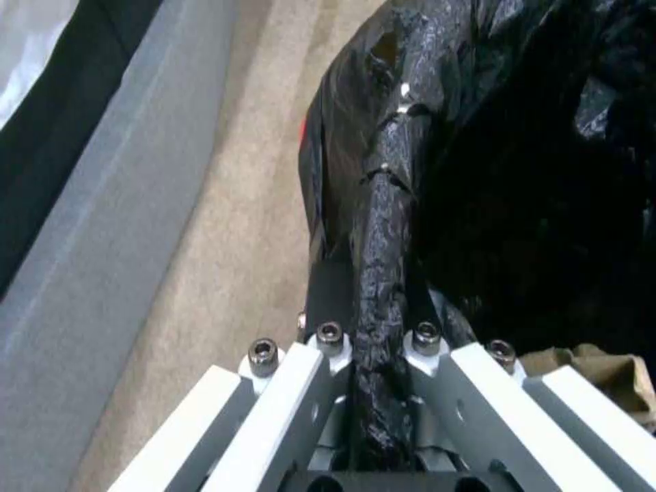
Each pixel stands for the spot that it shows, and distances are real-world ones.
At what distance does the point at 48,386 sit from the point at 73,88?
0.244m

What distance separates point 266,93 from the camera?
2.227 feet

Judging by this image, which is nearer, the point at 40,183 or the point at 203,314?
the point at 40,183

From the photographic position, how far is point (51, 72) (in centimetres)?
32.8

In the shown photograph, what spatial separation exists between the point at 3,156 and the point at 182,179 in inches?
9.77

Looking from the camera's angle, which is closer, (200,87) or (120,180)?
(120,180)

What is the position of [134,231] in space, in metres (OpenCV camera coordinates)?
(-0.263, -0.016, 0.447)

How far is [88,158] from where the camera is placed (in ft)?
1.266

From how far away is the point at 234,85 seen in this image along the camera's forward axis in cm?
69.6

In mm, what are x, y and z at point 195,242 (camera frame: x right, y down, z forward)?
(-223, -8, 551)

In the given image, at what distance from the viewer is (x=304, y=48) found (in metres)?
0.723

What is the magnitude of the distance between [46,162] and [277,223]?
0.297 m

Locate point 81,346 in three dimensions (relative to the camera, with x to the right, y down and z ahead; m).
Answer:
(-0.295, 0.088, 0.393)

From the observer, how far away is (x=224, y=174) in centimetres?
60.3

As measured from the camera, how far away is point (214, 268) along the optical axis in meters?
0.529

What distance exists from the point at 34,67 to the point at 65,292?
17.2 centimetres

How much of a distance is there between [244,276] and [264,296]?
43mm

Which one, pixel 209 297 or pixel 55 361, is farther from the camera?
pixel 209 297

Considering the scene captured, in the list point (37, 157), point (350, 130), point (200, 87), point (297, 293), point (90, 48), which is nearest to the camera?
point (350, 130)

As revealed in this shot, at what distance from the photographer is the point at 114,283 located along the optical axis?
0.427 m

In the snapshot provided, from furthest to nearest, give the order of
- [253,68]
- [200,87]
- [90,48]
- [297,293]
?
[253,68]
[200,87]
[297,293]
[90,48]

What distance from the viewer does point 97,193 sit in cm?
38.3

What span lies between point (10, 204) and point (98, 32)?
0.572ft
